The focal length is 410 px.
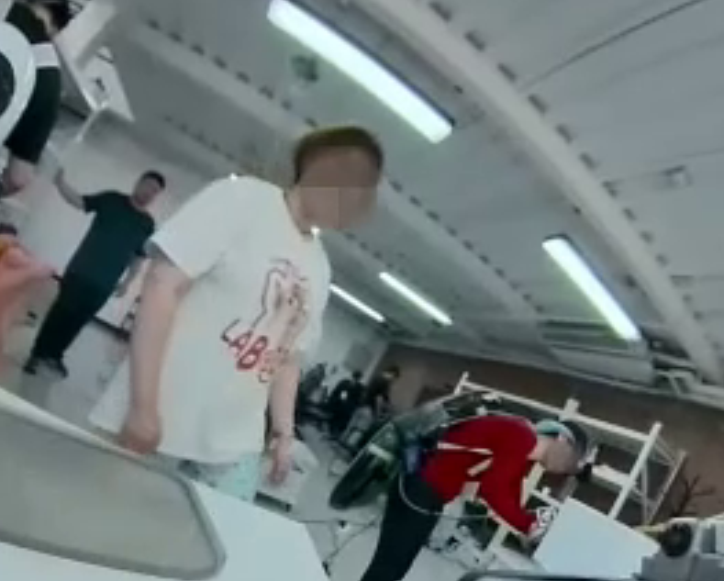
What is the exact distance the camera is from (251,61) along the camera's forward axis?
3.470m

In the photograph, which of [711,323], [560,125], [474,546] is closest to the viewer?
[560,125]

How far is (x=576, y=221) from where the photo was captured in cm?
300.3

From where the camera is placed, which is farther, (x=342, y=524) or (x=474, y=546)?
(x=474, y=546)

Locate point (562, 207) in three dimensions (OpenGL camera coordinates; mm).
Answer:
(1455, 660, -2967)

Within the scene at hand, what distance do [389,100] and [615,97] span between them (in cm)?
121.2

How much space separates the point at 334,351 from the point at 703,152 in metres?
4.216

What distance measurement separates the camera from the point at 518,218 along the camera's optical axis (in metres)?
3.445

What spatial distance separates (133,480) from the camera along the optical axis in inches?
17.66

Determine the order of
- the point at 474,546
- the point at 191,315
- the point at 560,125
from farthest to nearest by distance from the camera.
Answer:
the point at 474,546, the point at 560,125, the point at 191,315

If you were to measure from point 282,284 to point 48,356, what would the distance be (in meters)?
2.935

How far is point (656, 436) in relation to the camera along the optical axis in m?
2.771

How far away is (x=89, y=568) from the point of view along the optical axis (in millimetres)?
261

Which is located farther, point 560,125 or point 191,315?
point 560,125

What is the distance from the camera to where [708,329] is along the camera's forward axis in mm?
2907

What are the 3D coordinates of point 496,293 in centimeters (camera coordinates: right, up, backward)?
(147.6, 0.6, -452.4)

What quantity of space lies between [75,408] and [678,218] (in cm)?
410.1

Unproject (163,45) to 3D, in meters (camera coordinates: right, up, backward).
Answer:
(-1.757, 2.293, -3.575)

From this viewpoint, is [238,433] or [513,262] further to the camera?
[513,262]

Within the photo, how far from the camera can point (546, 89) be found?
220.5cm

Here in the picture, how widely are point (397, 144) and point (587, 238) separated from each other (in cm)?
169.0

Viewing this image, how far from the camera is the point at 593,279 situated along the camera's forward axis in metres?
2.772

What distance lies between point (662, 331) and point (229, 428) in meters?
3.931
